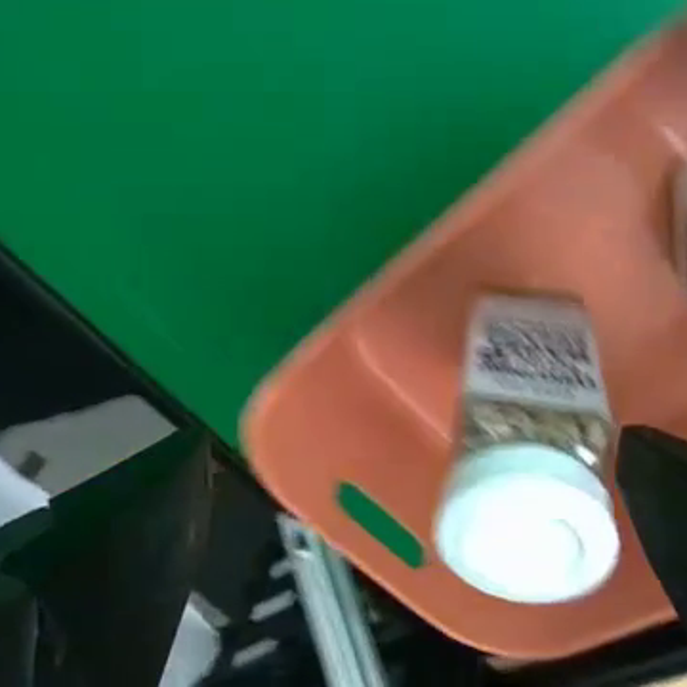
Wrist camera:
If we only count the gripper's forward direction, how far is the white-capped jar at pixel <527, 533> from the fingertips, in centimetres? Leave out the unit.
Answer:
2.2
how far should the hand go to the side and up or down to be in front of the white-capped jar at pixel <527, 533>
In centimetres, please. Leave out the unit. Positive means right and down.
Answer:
2.7, 3.4
